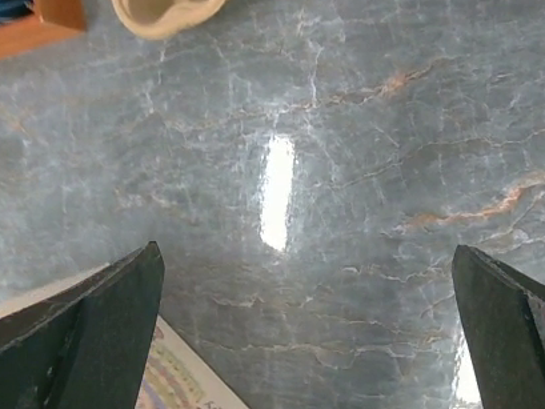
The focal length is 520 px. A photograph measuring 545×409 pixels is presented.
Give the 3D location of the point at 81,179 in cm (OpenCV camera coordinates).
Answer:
(-17.2, -2.3, 48.6)

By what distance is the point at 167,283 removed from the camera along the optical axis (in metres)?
0.46

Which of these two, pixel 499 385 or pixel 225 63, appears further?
pixel 225 63

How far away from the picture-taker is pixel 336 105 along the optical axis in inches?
15.09

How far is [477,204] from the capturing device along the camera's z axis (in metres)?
0.35

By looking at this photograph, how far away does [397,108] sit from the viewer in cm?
36.6

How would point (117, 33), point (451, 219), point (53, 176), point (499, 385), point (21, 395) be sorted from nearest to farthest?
point (21, 395)
point (499, 385)
point (451, 219)
point (117, 33)
point (53, 176)

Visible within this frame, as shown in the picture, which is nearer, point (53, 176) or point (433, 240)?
point (433, 240)

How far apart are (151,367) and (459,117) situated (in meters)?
0.30

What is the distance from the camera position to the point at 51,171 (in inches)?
19.66

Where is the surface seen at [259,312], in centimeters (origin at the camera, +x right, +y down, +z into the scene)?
(-1.0, 8.8, 43.0)

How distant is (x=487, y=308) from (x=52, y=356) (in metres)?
0.09

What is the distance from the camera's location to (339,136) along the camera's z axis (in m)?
0.39

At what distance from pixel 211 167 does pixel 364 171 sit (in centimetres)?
12.8

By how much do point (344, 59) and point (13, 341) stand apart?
0.33 m

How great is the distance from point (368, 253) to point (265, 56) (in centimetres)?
17.0

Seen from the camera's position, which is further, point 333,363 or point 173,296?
point 173,296

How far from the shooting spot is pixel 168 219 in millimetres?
454

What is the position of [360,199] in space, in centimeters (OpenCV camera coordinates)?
(6.6, -0.4, 38.5)

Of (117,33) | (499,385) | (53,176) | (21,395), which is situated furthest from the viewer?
(53,176)

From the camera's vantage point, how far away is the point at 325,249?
1.314 ft

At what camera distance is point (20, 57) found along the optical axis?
498 mm

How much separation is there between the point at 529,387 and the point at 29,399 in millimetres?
88
